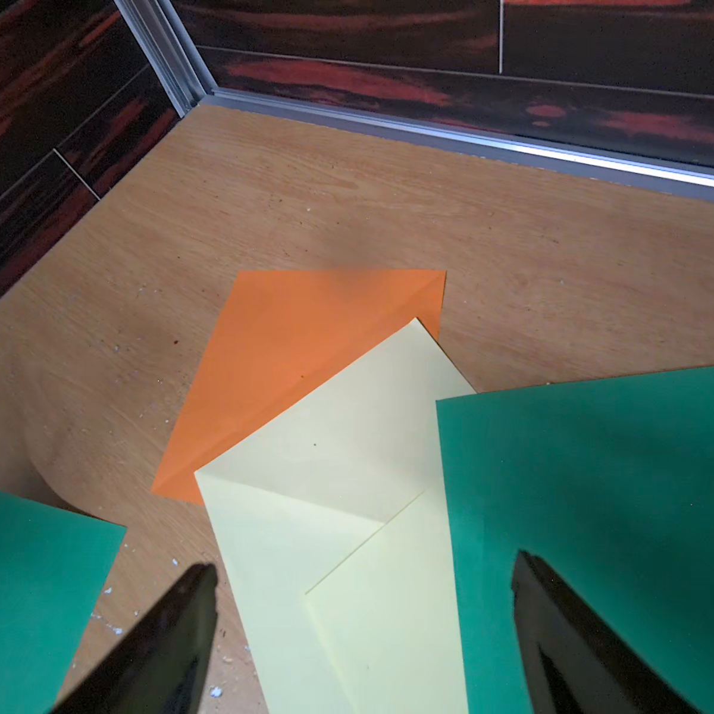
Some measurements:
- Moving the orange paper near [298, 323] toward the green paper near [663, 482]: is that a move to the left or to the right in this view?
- Right
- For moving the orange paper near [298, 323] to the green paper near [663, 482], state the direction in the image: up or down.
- Down
